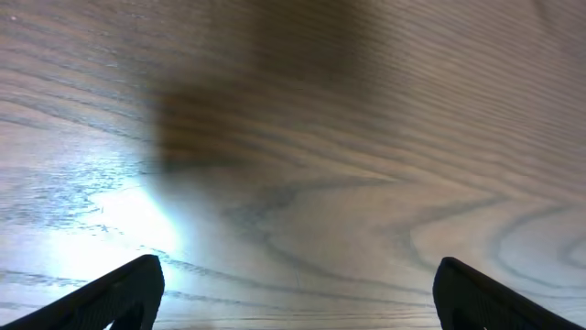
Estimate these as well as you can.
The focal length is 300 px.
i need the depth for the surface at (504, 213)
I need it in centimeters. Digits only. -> 24.7
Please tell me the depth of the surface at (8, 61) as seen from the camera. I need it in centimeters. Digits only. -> 12.9
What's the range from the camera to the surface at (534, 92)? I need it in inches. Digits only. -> 9.2
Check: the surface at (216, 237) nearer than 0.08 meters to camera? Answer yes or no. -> No.
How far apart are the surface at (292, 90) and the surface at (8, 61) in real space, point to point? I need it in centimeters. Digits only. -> 13.0
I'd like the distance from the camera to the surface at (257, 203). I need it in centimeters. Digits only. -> 17.6
